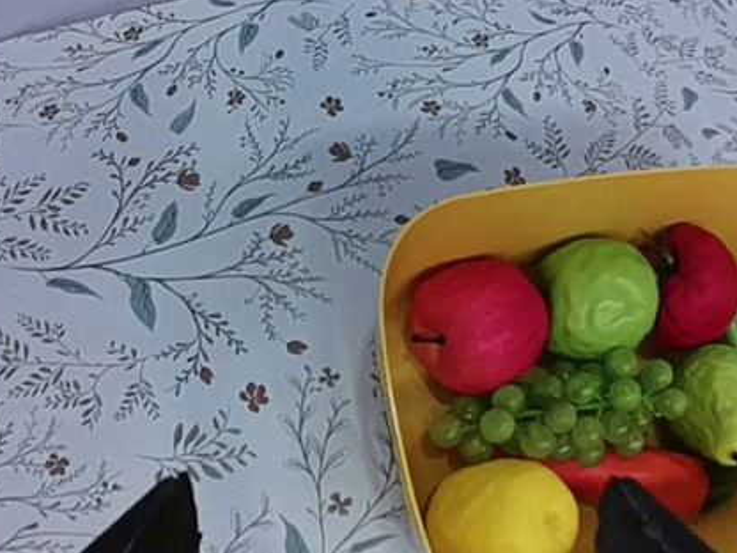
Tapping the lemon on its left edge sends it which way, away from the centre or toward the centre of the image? away from the centre
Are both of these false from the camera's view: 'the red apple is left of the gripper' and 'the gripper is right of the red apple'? yes
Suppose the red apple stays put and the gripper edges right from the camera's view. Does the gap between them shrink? yes
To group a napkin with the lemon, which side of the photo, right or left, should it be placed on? right
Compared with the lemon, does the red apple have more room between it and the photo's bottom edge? yes
